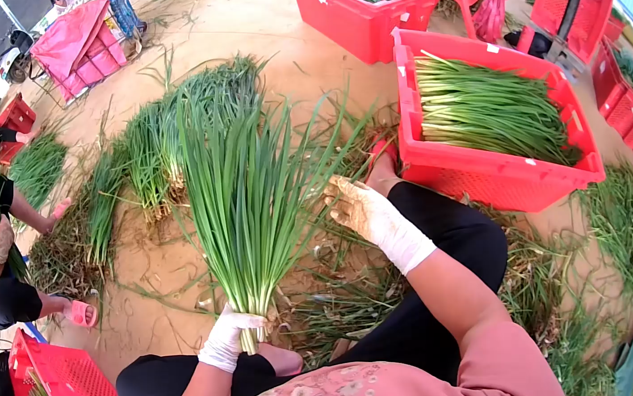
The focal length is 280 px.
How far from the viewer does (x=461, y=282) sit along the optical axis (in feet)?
1.097

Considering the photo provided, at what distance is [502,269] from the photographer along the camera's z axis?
391 millimetres

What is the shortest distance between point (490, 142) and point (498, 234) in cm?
26.2

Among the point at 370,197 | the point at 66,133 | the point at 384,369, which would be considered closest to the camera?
the point at 384,369

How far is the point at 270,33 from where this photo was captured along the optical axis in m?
1.180

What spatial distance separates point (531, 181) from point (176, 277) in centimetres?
104.3

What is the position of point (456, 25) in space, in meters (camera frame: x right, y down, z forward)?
(0.798, -0.915, 1.136)

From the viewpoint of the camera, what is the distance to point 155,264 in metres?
0.775

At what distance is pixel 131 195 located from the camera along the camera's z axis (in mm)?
868

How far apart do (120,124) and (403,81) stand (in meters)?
1.241

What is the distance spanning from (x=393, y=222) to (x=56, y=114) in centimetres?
219.2

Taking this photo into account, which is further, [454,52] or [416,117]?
[454,52]

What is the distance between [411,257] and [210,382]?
1.181 ft

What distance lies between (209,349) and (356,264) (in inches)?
17.80

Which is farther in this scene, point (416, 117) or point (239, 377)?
point (239, 377)

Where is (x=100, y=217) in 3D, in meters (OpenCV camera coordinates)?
(-0.811, 0.080, 0.803)

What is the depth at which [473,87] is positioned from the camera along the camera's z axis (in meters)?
0.599

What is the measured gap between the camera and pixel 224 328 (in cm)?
38.3

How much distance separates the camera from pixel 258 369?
26.38 inches

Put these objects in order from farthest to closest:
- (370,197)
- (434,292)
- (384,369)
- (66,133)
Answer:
(66,133) → (370,197) → (434,292) → (384,369)

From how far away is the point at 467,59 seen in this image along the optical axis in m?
0.669

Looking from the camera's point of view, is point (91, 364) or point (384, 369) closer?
point (384, 369)

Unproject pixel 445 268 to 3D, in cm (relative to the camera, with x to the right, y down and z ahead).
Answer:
(18.7, 10.0, 35.6)
